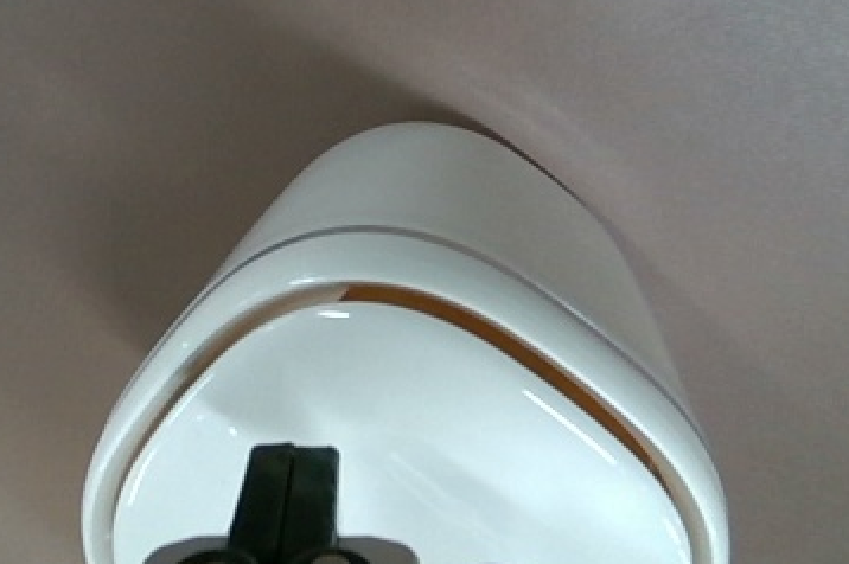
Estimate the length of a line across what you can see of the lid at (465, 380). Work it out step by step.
Actual size ≈ 11.0 cm
Edge pixels: (154, 348), (685, 403)
Apparent size = sqrt((685 - 154)^2 + (403 - 348)^2) = 534 px
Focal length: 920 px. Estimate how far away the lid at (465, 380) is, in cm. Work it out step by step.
Distance = focal length * actual size / apparent size = 920 * 11.0 / 534 = 19.0 cm
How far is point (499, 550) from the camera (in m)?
0.19
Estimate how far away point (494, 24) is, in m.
0.29
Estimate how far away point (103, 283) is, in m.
0.34
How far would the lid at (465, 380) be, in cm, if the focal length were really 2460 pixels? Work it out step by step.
Distance = focal length * actual size / apparent size = 2460 * 11.0 / 534 = 50.7 cm
